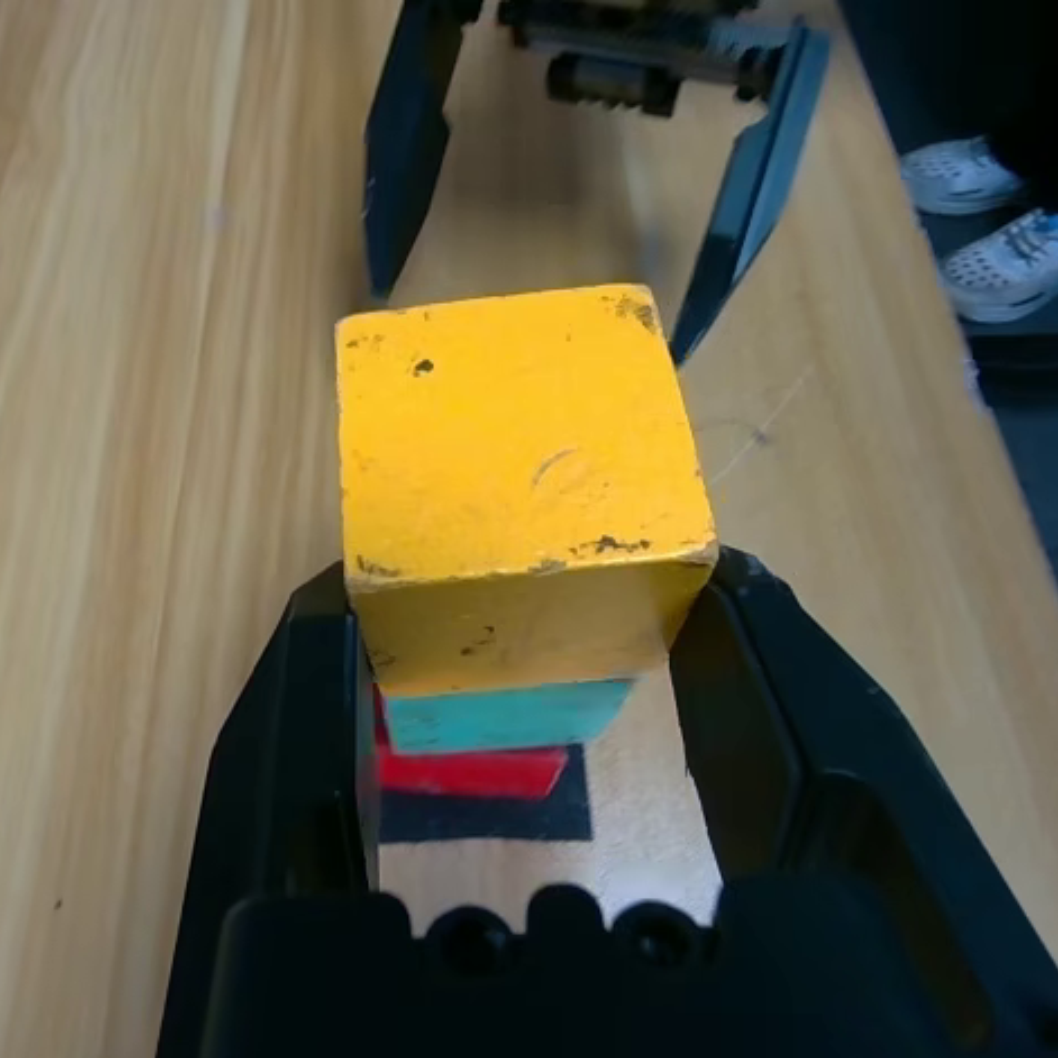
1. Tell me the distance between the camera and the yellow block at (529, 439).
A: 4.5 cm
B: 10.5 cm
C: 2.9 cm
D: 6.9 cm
B
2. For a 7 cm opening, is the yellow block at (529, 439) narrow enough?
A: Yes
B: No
A
